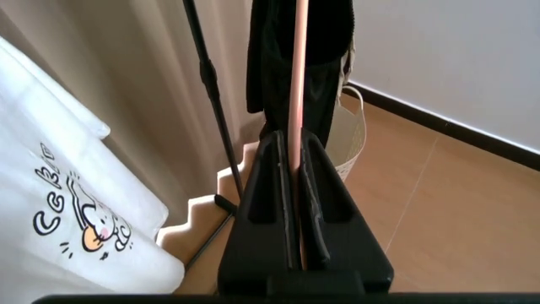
Prompt: i need the depth for the spot at x=434, y=150
[cm]
Response: about 138.7cm

Prompt: Of the spot at x=97, y=282 and the spot at x=499, y=59, which sits deeper in the scene?
Response: the spot at x=499, y=59

Prompt: depth of the spot at x=488, y=64
[cm]
Response: about 113.4cm

Prompt: how far is the spot at x=499, y=59 from the spot at x=255, y=137 in real life
[cm]
Response: about 108.9cm

Prompt: If I'm looking through this camera, how far away is the spot at x=429, y=62 in cm?
Response: about 126.4cm

Prompt: Determine the distance from the spot at x=434, y=150 to the spot at x=97, y=282. [cm]
Response: about 147.5cm

Prompt: distance camera the spot at x=255, y=137
[cm]
Response: about 143.7cm

